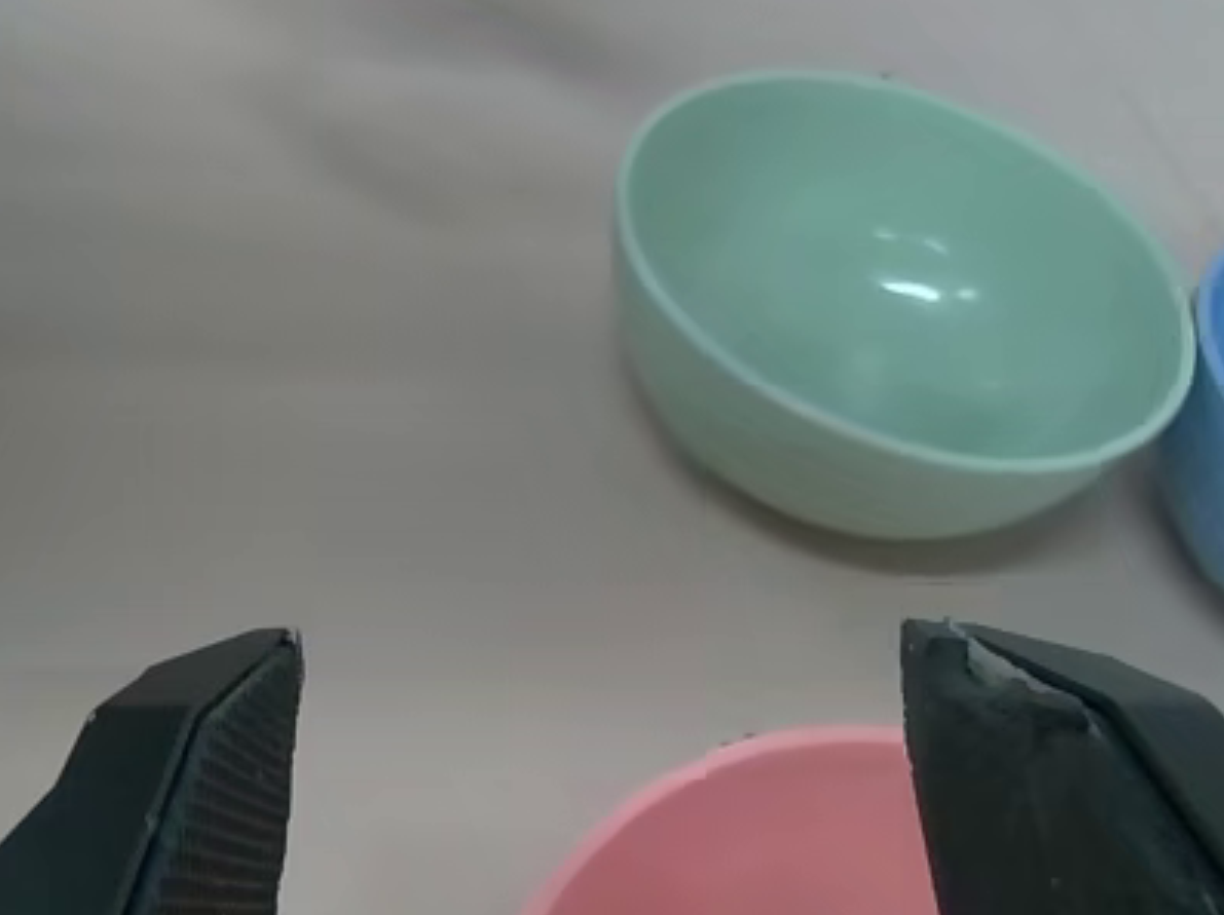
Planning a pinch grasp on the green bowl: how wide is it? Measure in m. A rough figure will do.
0.13 meters
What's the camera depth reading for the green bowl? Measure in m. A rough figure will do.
0.33 meters
